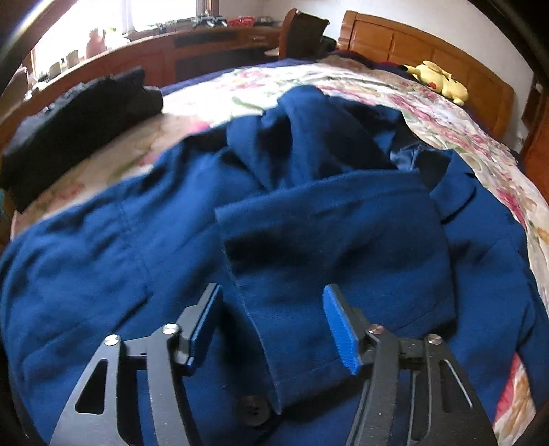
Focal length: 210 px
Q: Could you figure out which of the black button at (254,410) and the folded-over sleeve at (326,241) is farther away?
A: The folded-over sleeve
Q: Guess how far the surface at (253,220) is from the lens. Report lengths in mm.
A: Approx. 122 millimeters
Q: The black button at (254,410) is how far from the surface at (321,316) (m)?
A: Approx. 0.060 meters
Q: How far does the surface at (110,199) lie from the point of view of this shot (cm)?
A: Approx. 15.7 centimeters
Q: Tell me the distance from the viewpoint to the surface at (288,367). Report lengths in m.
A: Approx. 0.085 meters
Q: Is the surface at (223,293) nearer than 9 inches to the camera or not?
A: Yes
